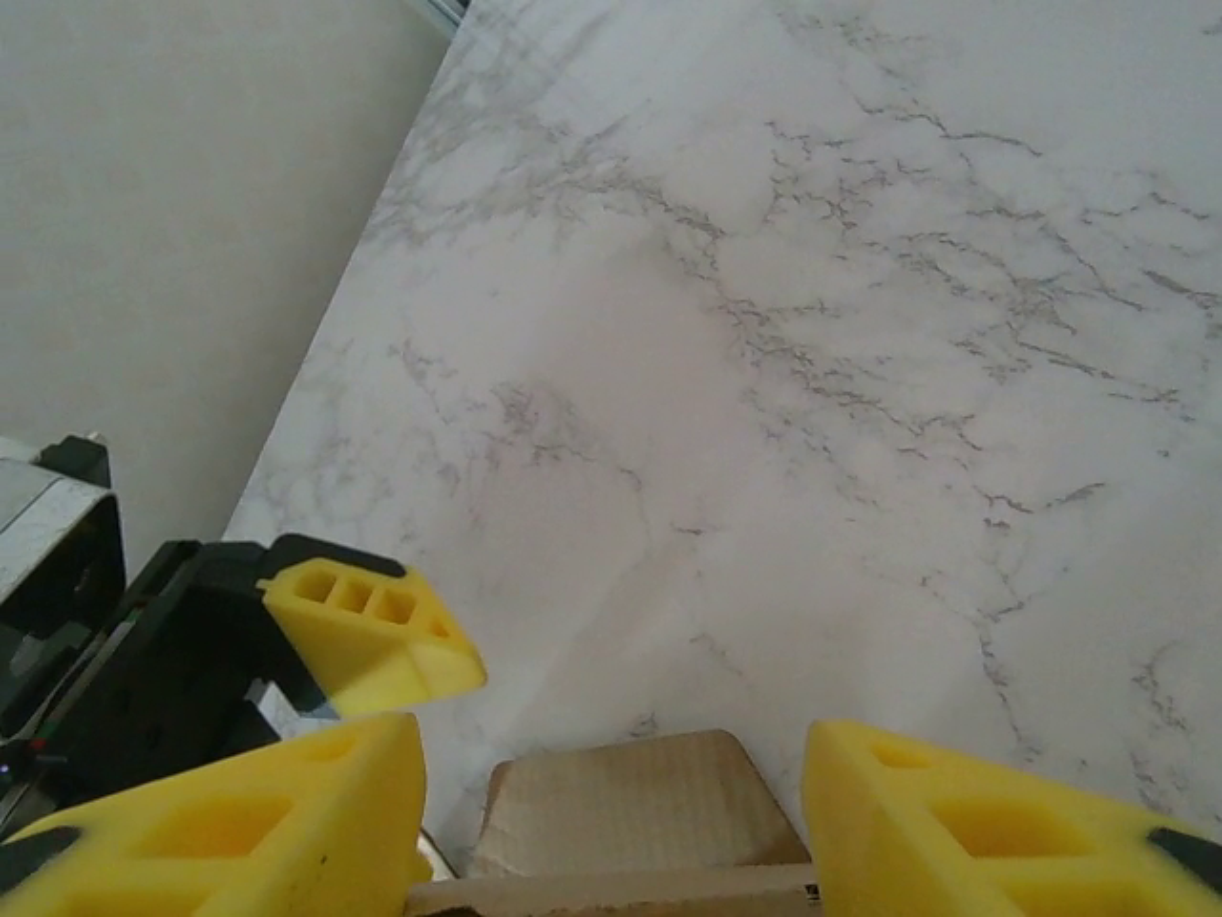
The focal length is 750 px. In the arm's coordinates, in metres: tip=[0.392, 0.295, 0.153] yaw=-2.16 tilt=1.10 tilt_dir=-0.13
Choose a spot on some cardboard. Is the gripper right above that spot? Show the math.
Cardboard: at (676, 801)
Going straight down, the gripper lands at: (986, 813)
Offset right in the picture ≈ -0.088 m
Offset up in the picture ≈ 0.006 m
Picture right, in the arm's axes = (cos(yaw), sin(yaw)) = (cos(-2.16), sin(-2.16)) = (-0.556, -0.831)
Picture up, in the arm's axes = (-sin(yaw), cos(yaw)) = (0.831, -0.556)
Move = offset right × picture right + offset up × picture up = -0.088 × (-0.556, -0.831) + 0.006 × (0.831, -0.556) = (0.054, 0.070) m
Target = tip + move = (0.392, 0.295) + (0.054, 0.070) = (0.446, 0.365) m
Length of the move = √(0.054² + 0.070²) = 0.088 m
Lined up (within 0.02 m)? 0.088 ≥ 0.02, so no
